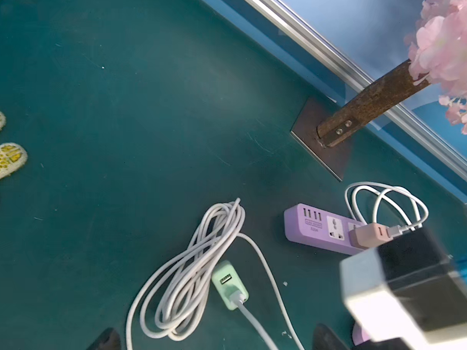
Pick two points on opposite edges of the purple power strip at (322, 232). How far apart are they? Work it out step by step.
Actual size ≈ 5.4 cm
Opposite edges: (319, 247), (328, 212)
Size in the image = √((328 - 319)² + (247 - 212)²) = 36 px
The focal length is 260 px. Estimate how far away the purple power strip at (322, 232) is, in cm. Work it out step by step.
Depth = focal length × actual size / size in the image = 260 × 5.4 / 36 = 39.0 cm
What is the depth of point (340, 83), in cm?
56.5
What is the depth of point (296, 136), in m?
0.48
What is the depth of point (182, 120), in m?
0.38
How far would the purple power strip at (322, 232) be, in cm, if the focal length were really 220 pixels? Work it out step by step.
Depth = focal length × actual size / size in the image = 220 × 5.4 / 36 = 33.0 cm
